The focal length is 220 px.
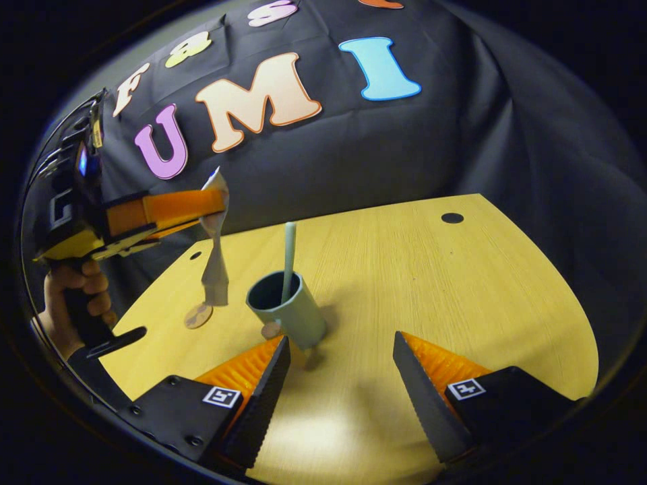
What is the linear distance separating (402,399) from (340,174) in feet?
1.996

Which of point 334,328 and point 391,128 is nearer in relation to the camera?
point 334,328

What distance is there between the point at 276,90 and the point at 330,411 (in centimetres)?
78.8

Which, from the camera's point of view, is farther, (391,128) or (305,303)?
(391,128)

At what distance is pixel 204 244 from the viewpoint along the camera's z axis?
2.675 ft

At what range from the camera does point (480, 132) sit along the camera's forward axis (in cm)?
41.7

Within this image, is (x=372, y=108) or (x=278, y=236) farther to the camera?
(x=278, y=236)

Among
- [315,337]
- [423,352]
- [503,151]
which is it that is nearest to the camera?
[423,352]

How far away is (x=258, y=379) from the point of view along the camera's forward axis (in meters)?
0.086

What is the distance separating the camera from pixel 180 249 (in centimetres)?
78.7

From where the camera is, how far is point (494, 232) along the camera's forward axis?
0.363m

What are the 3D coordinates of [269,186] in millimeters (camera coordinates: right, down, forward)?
(-175, -204, 657)

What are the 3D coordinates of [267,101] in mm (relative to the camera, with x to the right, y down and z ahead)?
(-170, -467, 486)

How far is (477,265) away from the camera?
1.002 feet

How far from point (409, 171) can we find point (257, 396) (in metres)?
0.640

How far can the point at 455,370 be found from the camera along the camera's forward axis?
0.078m

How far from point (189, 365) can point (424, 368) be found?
15.78 inches

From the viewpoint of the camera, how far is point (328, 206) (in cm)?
67.0

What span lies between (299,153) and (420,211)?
392mm

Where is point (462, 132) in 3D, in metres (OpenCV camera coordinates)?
(0.387, -0.362, 0.440)

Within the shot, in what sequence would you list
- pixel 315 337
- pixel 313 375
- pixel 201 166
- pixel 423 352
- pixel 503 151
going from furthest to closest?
pixel 201 166, pixel 503 151, pixel 315 337, pixel 313 375, pixel 423 352

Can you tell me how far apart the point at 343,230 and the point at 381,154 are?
0.877ft

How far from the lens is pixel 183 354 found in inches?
11.87
